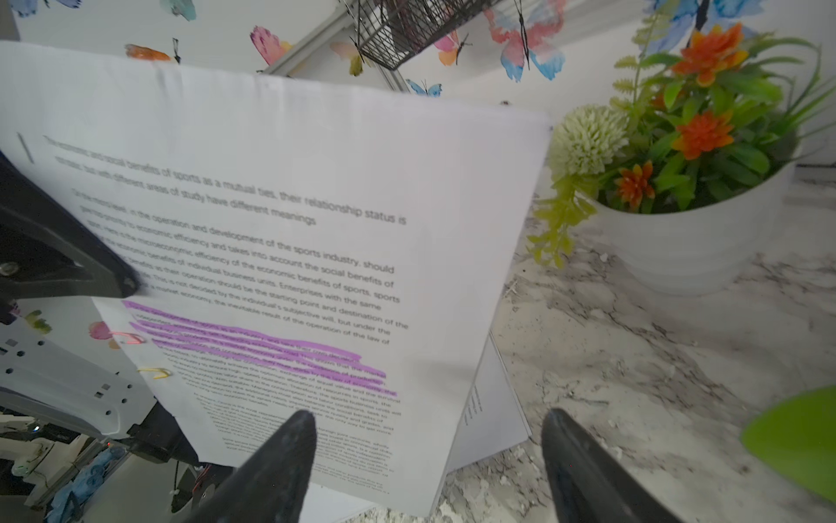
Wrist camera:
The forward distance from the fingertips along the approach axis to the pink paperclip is 6.3 cm.
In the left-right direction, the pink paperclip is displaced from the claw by 15.9 cm left.
